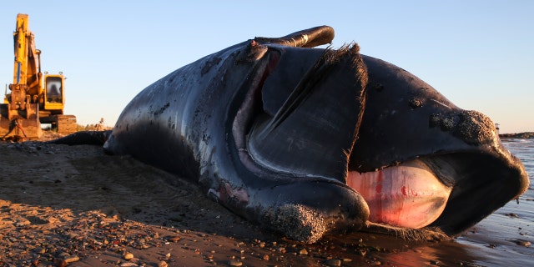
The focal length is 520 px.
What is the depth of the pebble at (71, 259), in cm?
257.0
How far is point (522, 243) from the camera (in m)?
3.879
